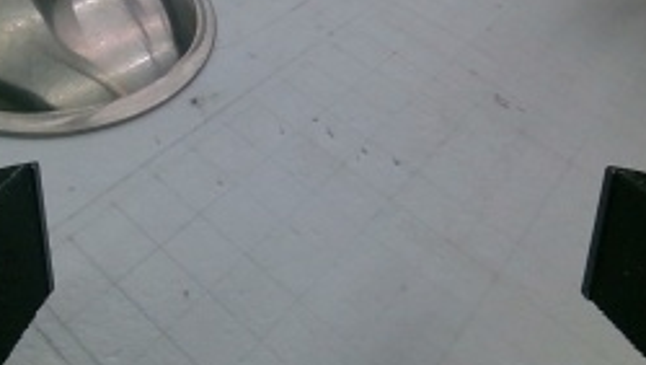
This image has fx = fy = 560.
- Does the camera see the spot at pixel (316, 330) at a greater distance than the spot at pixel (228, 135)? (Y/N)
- N
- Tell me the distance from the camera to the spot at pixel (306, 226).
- 0.211 m
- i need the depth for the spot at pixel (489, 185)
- 0.245 m
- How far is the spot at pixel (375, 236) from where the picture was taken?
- 0.215 m
